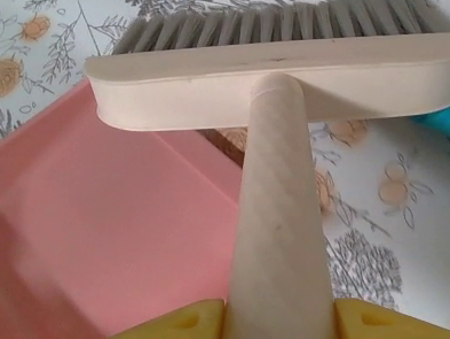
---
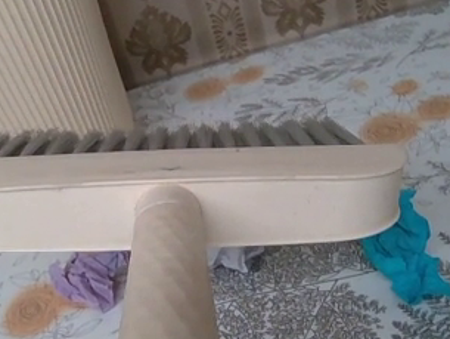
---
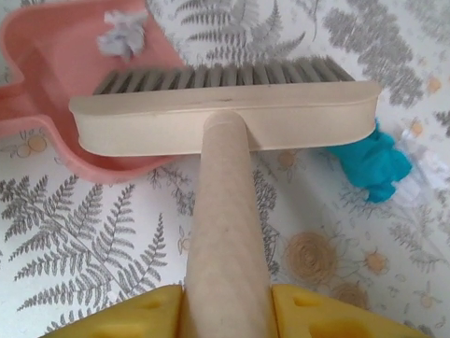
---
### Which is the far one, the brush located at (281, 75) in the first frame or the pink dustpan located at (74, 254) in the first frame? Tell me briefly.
The pink dustpan, by depth.

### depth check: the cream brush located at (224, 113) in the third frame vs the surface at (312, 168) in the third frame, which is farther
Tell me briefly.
The farther one is the surface at (312, 168) in the third frame.

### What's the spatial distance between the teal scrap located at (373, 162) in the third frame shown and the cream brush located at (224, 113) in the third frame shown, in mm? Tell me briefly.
They're about 150 millimeters apart.

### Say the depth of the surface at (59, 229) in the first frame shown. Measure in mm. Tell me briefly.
About 233 millimeters from the camera.

